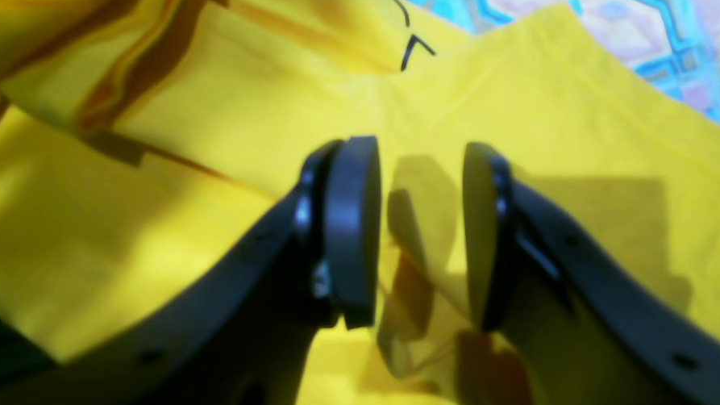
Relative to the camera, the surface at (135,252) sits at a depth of 0.200 m.
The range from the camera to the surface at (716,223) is 0.147 m.
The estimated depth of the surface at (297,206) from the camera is 0.089 m.
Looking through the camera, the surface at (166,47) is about 0.184 m away.
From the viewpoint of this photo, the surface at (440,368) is 0.167 m away.
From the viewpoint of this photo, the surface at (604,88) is 0.162 m away.
